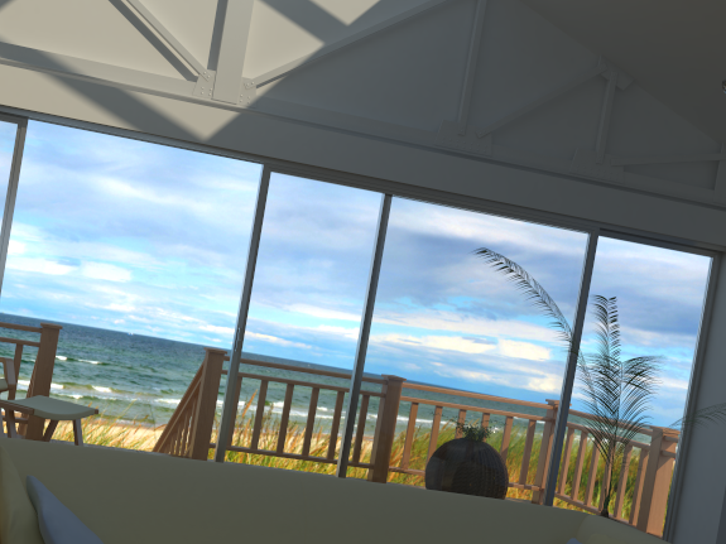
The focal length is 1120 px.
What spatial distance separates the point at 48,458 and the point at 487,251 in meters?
3.11

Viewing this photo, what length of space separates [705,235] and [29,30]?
408 cm

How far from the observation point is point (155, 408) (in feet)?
40.9

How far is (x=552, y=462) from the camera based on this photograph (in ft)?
22.0

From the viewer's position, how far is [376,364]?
636cm

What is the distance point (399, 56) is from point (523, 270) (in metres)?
1.43

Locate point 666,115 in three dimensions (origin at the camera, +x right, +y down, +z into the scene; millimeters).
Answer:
(1797, -929, 6945)

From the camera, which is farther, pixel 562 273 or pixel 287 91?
pixel 562 273

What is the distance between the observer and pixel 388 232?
637 cm

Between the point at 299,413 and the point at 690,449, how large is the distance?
8.19 ft

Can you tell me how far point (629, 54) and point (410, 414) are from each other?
2383 mm

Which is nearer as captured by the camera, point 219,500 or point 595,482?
point 219,500

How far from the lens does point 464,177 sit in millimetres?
6431

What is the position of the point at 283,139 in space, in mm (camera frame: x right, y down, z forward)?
(-433, -717, 6091)

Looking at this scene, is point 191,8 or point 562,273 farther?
point 562,273

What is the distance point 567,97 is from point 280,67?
1747 millimetres

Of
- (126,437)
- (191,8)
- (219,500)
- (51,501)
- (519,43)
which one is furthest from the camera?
(126,437)

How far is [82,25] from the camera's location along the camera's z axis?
584 centimetres

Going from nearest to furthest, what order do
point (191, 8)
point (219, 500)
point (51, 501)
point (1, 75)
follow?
1. point (51, 501)
2. point (219, 500)
3. point (1, 75)
4. point (191, 8)

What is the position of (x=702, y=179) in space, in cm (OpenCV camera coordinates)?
(204, -55, 703)

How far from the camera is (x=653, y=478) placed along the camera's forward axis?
6989mm

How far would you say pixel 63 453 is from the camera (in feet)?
11.6

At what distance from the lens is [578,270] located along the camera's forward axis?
6.75m
